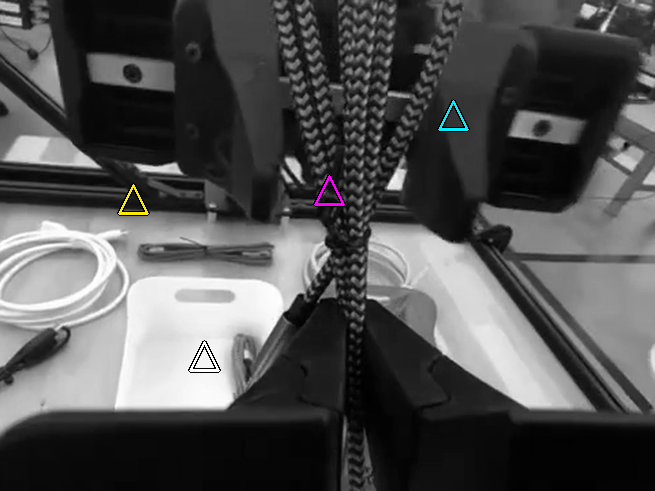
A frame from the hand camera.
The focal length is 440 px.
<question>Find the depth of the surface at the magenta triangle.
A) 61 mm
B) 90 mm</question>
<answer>B)</answer>
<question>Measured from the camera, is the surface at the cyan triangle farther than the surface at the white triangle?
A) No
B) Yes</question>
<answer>A)</answer>
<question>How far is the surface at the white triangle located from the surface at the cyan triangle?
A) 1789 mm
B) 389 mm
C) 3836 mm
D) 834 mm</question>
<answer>B)</answer>
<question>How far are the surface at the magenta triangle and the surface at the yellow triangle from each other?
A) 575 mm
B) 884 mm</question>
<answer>A)</answer>
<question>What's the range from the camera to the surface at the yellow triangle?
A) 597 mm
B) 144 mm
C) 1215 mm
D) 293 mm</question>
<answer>A)</answer>
